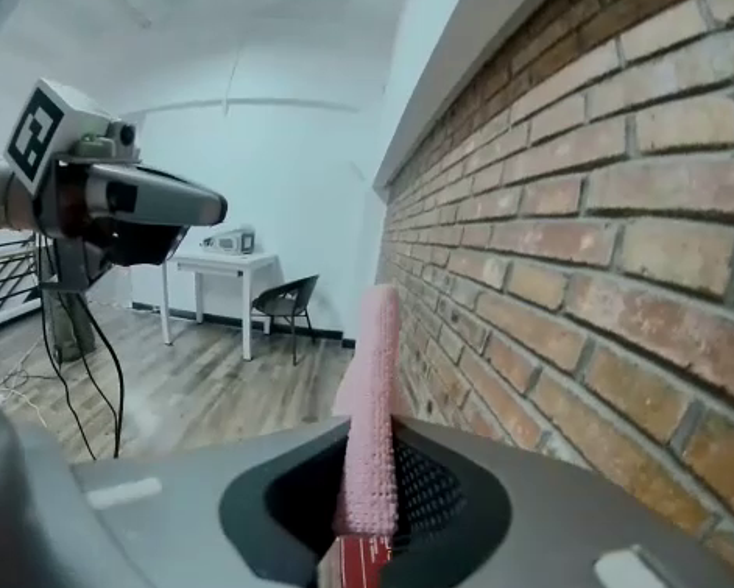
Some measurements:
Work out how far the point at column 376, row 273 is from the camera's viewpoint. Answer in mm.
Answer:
1970 mm.
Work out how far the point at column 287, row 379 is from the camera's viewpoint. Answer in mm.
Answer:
1556 mm.
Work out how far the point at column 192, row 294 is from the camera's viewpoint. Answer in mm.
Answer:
2114 mm.
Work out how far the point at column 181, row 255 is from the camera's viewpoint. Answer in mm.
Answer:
1485 mm.
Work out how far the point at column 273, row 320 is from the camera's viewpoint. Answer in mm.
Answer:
2214 mm.
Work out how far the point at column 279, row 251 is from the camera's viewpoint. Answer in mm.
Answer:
2056 mm.
